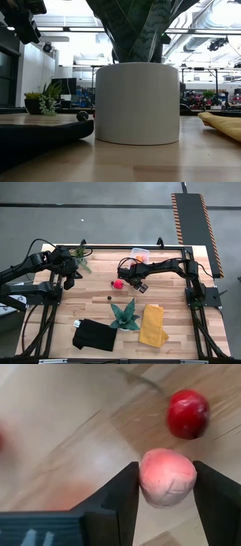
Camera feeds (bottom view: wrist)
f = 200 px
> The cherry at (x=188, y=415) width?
approximately 0.7 inches
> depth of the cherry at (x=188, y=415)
approximately 3.5 inches
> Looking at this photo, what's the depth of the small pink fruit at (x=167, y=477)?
approximately 3.4 inches
